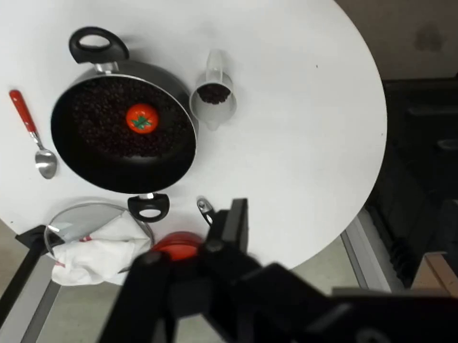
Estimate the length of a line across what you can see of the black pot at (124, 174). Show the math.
Physical size: about 25.4 cm
Edge pixels: (82, 177), (159, 67)
Size in the image = sqrt((159 - 82)^2 + (177 - 67)^2) = 134 px
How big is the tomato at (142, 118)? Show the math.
Physical size: about 6.1 cm
Edge pixels: (126, 118), (158, 118)
Size in the image = 158 - 126 = 32 px
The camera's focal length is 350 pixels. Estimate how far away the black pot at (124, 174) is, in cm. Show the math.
Distance from the camera = focal length * physical size / size in the image = 350 * 25.4 / 134 = 66.3 cm
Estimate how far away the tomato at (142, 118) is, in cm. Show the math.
Distance from the camera = focal length * physical size / size in the image = 350 * 6.1 / 32 = 66.7 cm
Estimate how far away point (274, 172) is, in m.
0.81
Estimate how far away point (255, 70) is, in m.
0.67
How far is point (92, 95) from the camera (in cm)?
66.0
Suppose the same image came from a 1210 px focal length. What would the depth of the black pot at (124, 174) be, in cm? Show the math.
Distance from the camera = focal length * physical size / size in the image = 1210 * 25.4 / 134 = 229.4 cm
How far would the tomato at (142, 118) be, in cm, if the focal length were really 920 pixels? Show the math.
Distance from the camera = focal length * physical size / size in the image = 920 * 6.1 / 32 = 175.4 cm
